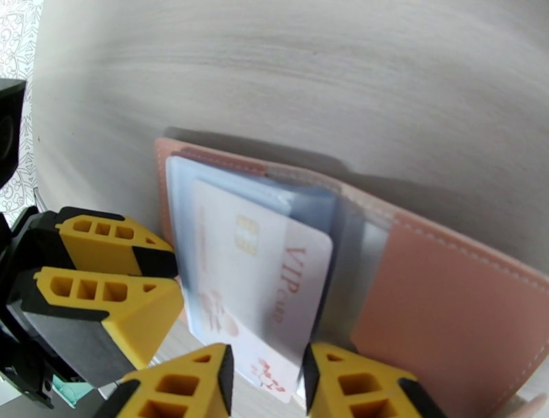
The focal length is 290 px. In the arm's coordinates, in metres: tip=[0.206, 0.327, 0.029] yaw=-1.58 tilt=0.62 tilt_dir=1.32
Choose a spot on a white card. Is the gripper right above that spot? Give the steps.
White card: pixel (260, 276)
Where the gripper would land: (287, 348)
Gap right in the image ≈ -0.011 m
Gap up in the image ≈ 0.027 m
Image right, in the arm's axes = (cos(yaw), sin(yaw)) = (cos(-1.58), sin(-1.58)) = (-0.009, -1.000)
Image up, in the arm's axes = (-sin(yaw), cos(yaw)) = (1.000, -0.009)
Move = gap right × image right + gap up × image up = -0.011 × (-0.009, -1.000) + 0.027 × (1.000, -0.009) = (0.027, 0.011) m
Goal = tip + move = (0.206, 0.327) + (0.027, 0.011) = (0.233, 0.338) m
Length of the move = √(0.027² + 0.011²) = 0.029 m
Lined up (within 0.02 m)? 0.029 ≥ 0.02, so no
